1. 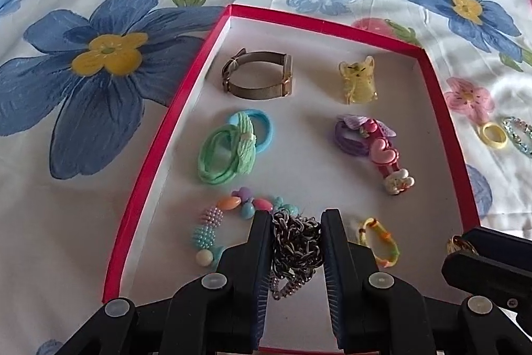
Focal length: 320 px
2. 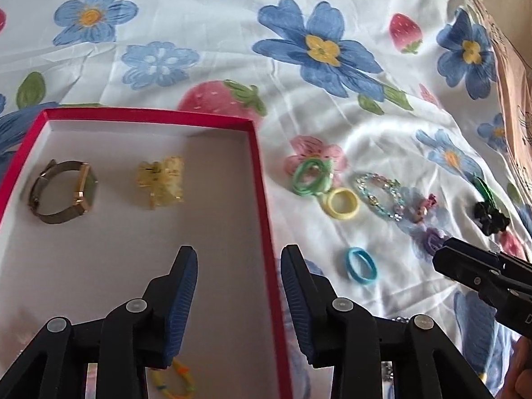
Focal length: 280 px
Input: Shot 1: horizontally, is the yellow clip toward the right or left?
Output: right
